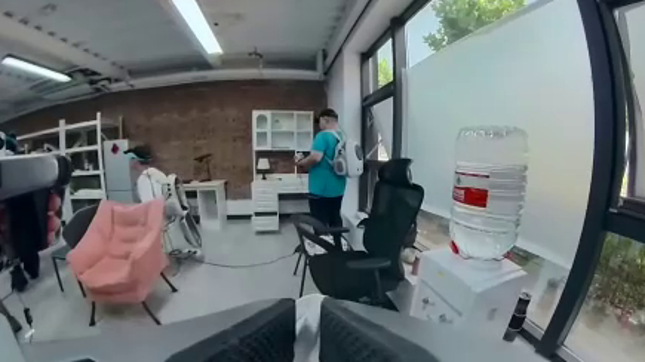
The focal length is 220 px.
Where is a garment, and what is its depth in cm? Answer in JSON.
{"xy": [323, 181], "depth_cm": 254.9}
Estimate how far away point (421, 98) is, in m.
1.83
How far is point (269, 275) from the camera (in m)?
2.39
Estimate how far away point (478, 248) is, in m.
0.63
